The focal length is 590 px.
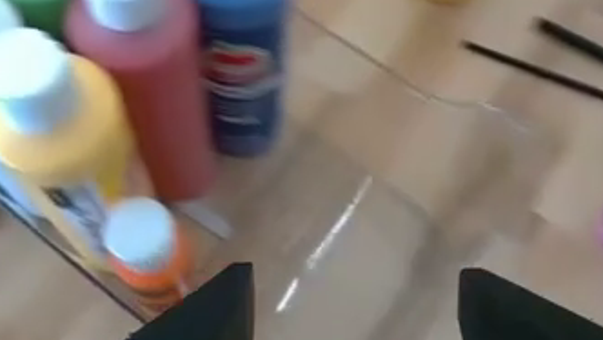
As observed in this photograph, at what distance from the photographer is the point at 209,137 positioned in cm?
34.2

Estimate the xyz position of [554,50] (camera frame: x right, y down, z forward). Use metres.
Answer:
(0.178, -0.084, 0.415)

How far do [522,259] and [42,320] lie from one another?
27.4 centimetres

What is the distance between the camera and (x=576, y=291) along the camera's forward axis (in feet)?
1.120

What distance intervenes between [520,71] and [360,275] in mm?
186

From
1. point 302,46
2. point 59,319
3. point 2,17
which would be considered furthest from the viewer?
point 302,46

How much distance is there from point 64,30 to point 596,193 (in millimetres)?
319

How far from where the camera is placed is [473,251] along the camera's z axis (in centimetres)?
34.8

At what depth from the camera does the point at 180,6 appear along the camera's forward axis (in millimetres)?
233

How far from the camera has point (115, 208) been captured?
237 mm

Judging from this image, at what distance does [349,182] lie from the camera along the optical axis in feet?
1.185

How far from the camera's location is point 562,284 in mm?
342

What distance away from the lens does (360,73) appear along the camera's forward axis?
0.396m

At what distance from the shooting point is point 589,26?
0.426 meters

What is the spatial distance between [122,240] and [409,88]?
0.231 m

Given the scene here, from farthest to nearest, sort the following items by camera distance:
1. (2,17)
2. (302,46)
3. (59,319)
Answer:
1. (302,46)
2. (59,319)
3. (2,17)

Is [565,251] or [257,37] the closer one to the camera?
[257,37]

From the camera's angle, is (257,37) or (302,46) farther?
(302,46)

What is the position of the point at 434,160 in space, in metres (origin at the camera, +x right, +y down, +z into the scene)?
(0.084, -0.006, 0.372)

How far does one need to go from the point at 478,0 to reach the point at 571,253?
0.633 feet

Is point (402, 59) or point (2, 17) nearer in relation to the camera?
point (2, 17)

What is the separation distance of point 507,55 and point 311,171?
0.545 ft

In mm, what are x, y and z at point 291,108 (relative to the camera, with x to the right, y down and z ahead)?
(-6, -39, 381)
